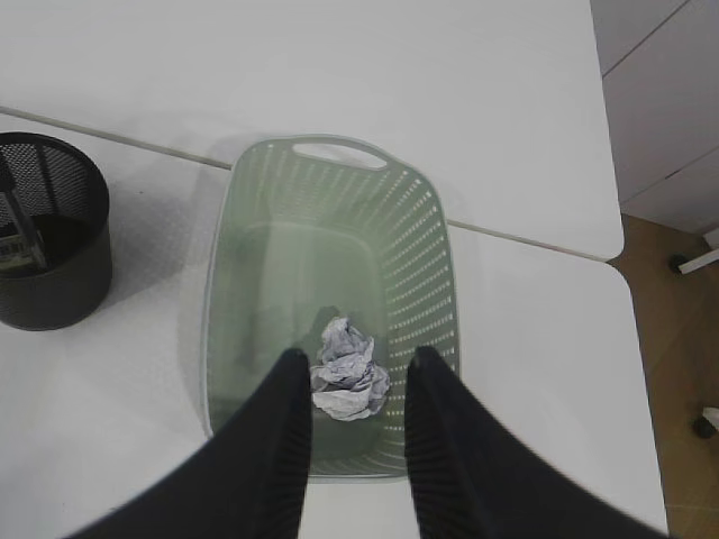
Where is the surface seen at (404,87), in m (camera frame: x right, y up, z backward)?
(0.043, 0.159, -0.547)

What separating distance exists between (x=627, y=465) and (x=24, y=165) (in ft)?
1.627

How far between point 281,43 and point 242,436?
48.8 centimetres

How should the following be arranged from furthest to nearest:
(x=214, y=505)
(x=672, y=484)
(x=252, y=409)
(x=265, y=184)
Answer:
1. (x=672, y=484)
2. (x=265, y=184)
3. (x=252, y=409)
4. (x=214, y=505)

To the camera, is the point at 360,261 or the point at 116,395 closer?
the point at 116,395

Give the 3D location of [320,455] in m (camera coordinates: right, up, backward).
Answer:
(-0.028, -0.142, -0.377)

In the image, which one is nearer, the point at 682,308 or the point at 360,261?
the point at 360,261

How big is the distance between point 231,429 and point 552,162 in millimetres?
551

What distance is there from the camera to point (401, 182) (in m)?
0.403

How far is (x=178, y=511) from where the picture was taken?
0.064 metres

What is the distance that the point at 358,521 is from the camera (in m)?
0.373

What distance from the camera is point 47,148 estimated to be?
307 millimetres

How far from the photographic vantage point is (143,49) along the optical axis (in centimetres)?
46.2

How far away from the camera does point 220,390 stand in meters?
0.371

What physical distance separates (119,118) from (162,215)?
8.8 centimetres

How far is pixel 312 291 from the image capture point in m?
0.425

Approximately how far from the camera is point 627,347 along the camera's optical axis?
514mm

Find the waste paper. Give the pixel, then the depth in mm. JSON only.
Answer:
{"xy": [347, 383], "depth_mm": 363}
